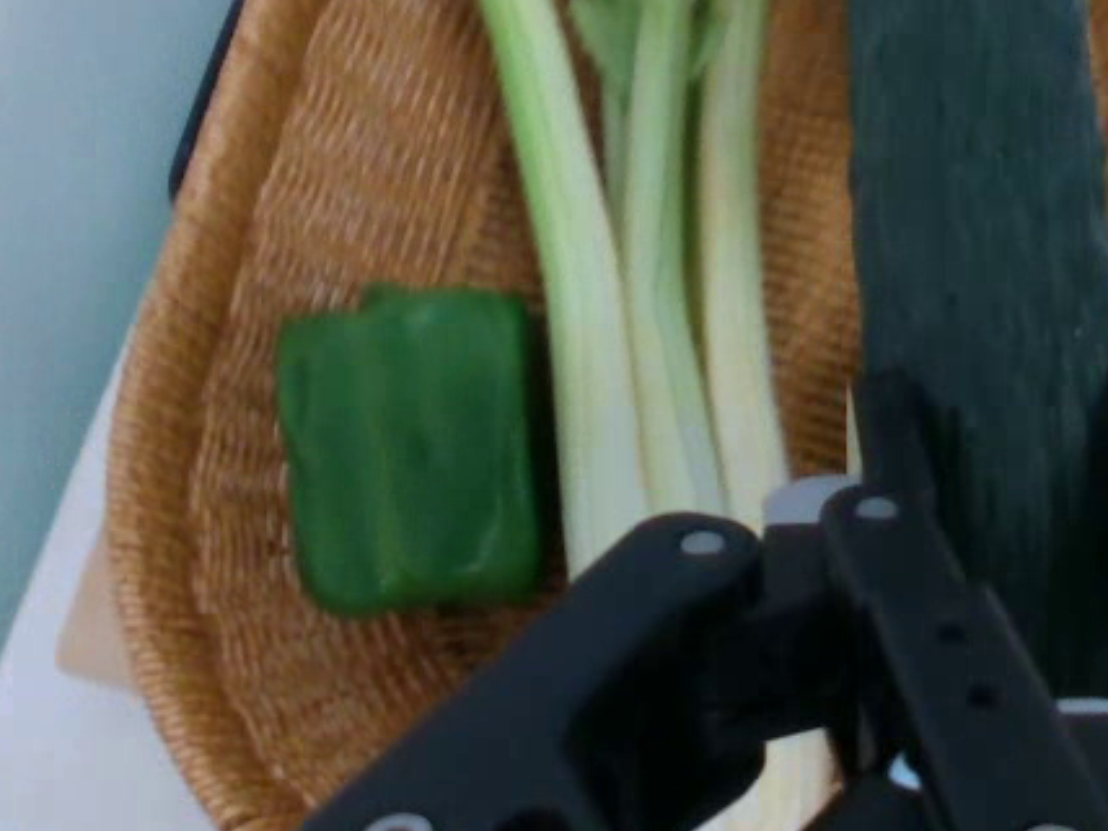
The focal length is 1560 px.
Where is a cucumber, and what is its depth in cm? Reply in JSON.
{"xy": [966, 128], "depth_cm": 19.1}
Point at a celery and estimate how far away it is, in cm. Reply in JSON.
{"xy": [640, 179], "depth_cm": 39.3}
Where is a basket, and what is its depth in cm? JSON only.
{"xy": [319, 154], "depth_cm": 42.6}
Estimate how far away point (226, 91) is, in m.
0.392
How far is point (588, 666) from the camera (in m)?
0.125
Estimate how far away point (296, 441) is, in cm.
38.0
